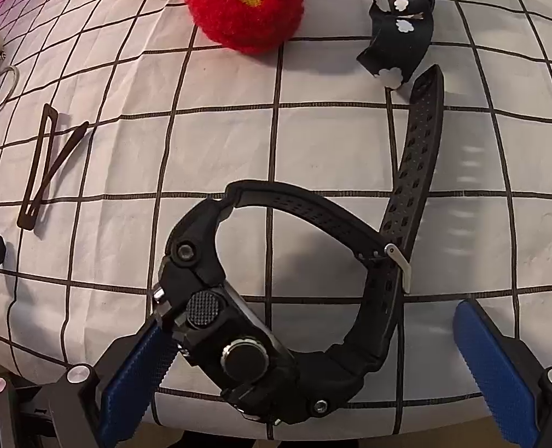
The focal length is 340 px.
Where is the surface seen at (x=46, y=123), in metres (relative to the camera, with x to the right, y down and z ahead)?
(-0.140, -0.058, 0.160)

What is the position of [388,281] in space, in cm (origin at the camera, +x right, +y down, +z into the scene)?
(3.4, 1.7, 9.6)

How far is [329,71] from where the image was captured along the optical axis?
5.37 inches

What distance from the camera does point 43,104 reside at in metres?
0.166

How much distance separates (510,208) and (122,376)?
144mm

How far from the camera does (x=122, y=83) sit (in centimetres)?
15.4

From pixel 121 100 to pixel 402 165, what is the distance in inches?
5.43

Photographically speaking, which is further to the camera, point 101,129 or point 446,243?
point 101,129

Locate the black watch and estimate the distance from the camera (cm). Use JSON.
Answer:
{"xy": [258, 336], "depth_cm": 7.0}

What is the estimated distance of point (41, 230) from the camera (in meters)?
0.143

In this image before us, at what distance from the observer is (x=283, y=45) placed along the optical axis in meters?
0.144

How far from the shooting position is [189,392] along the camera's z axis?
11.6cm

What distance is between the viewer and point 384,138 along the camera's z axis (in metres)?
0.126

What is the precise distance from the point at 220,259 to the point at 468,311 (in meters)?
0.089

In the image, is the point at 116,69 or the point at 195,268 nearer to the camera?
the point at 195,268

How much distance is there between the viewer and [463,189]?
11.5 cm

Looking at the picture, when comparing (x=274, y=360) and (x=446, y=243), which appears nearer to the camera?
(x=274, y=360)
